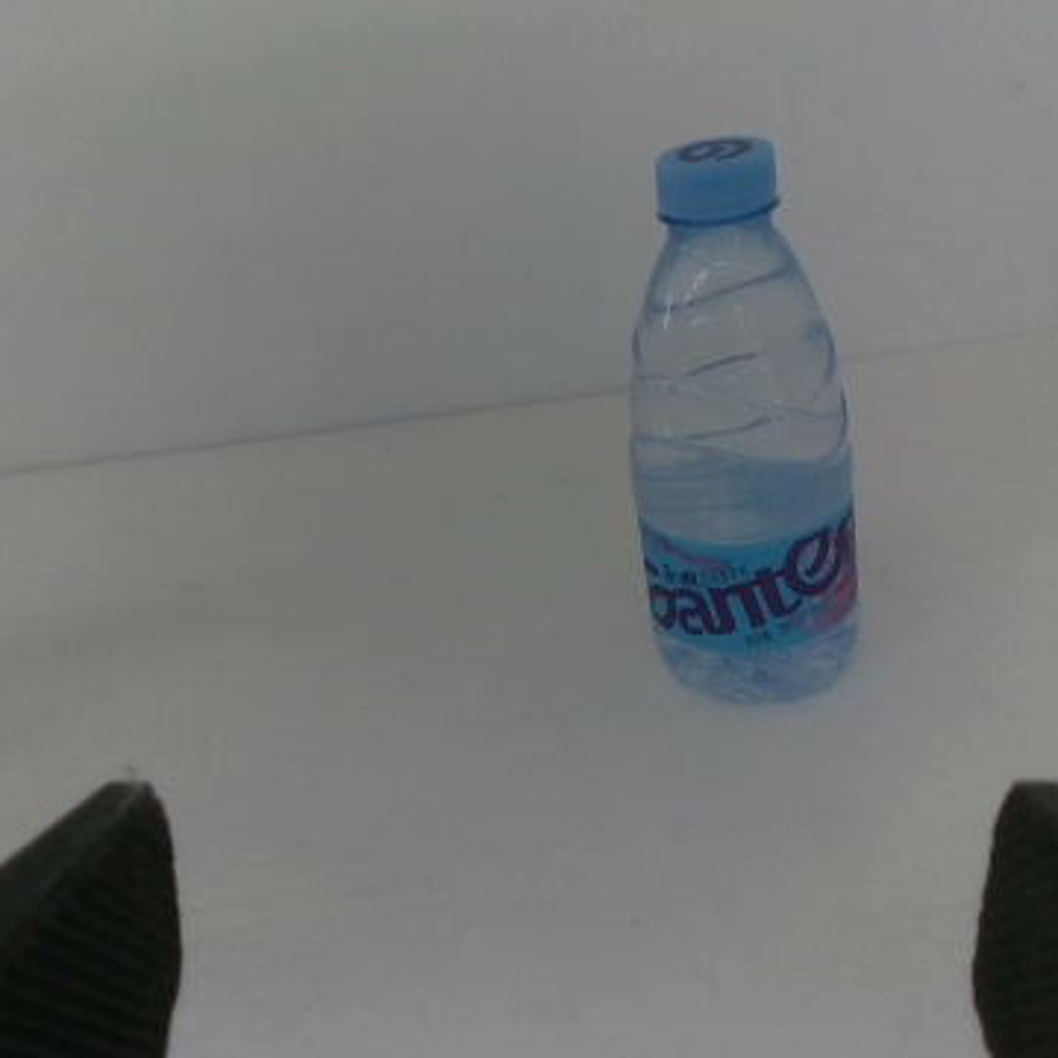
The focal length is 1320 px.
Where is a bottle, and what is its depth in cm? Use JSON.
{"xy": [739, 409], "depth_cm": 36.7}
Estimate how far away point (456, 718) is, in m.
0.429
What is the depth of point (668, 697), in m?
0.421
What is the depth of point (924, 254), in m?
0.597
